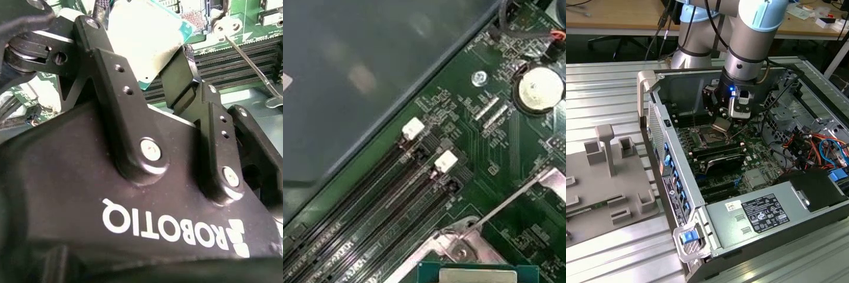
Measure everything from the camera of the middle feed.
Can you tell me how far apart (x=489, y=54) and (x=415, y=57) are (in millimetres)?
50

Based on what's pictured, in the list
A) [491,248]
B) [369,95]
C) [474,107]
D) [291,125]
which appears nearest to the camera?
[291,125]

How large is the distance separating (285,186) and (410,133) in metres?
0.06

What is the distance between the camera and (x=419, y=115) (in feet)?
0.65

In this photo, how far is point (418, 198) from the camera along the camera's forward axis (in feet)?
0.63

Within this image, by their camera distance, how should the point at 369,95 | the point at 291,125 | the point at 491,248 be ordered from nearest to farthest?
the point at 291,125 → the point at 369,95 → the point at 491,248

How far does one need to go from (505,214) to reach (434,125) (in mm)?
53

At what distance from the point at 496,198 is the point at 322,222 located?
0.272 ft

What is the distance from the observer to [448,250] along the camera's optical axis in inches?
7.25

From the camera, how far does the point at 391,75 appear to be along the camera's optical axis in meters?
0.16

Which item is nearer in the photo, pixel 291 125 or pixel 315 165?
pixel 291 125

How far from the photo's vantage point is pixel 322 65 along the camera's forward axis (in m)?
0.10

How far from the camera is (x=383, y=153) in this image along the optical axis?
7.68 inches

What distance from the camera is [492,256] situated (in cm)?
17.7

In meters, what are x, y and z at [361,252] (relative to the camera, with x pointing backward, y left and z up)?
(-0.191, 0.030, -0.052)

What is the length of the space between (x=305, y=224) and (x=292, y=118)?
0.10m

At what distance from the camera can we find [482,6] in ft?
0.60

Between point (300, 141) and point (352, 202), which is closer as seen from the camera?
point (300, 141)

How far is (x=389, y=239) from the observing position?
19.2 cm

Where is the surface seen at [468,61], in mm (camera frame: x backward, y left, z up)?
(-200, -21, 38)

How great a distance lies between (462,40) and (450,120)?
3.7cm

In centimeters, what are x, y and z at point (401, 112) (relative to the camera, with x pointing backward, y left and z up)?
(-19.9, 1.1, 1.4)

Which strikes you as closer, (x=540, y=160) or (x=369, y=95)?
(x=369, y=95)
